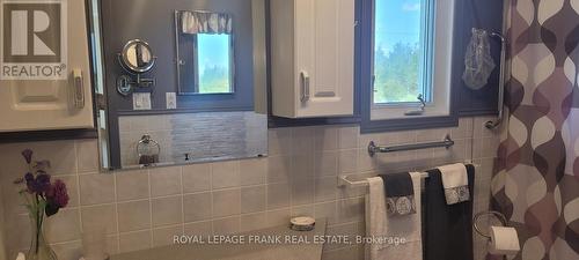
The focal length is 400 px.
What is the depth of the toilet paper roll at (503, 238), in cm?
182.6
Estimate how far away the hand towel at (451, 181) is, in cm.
193.7
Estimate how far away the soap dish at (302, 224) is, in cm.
168.1
